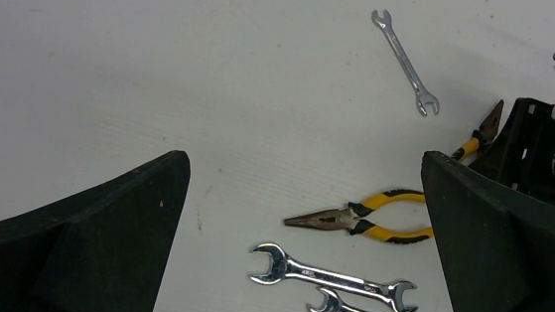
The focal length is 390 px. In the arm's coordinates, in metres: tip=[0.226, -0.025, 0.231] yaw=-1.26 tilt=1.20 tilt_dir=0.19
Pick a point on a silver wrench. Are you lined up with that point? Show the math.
Silver wrench: pixel (333, 310)
Where the gripper would land, going straight down: (240, 205)
Gap right in the picture ≈ 0.095 m
Gap up in the picture ≈ -0.098 m
Picture right, in the arm's axes = (cos(yaw), sin(yaw)) = (cos(-1.26), sin(-1.26)) = (0.306, -0.952)
Picture up, in the arm's axes = (-sin(yaw), cos(yaw)) = (0.952, 0.306)
Move = gap right * picture right + gap up * picture up = 0.095 * (0.306, -0.952) + (-0.098) * (0.952, 0.306) = (-0.064, -0.120) m
Target = tip + move = (0.226, -0.025) + (-0.064, -0.120) = (0.162, -0.145) m
Distance to move = sqrt((-0.064)^2 + (-0.120)^2) = 0.136 m
Lined up (within 0.02 m)? 0.136 >= 0.02, so no
